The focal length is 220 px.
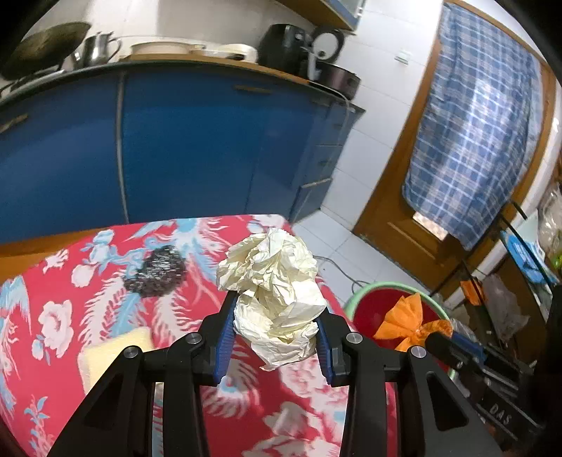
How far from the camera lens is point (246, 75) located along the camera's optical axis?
0.46 meters

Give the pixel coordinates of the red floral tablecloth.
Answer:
[52, 316]

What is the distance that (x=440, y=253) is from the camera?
3.562 ft

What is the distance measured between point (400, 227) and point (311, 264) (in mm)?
1363

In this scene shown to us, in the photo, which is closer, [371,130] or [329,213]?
[371,130]

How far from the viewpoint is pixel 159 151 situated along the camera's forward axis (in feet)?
1.43

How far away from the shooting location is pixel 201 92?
412 mm

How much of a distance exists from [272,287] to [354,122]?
1.37 m

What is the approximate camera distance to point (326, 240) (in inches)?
52.00

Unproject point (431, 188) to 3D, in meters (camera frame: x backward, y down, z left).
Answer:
(-0.985, -0.296, -0.886)

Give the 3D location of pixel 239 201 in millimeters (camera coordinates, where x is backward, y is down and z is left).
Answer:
(-806, -145, 141)

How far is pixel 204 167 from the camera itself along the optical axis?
22.83 inches

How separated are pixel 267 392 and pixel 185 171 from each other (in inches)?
21.66

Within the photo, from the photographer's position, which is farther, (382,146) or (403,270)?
(403,270)

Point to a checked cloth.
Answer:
[474,133]

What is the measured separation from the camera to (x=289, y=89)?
607mm

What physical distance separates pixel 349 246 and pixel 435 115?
97.4 cm

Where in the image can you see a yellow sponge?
(112, 355)

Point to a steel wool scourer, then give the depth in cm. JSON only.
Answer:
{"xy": [156, 272], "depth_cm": 19.4}

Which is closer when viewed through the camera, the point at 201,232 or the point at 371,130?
the point at 201,232

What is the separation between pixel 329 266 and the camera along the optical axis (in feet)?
3.76
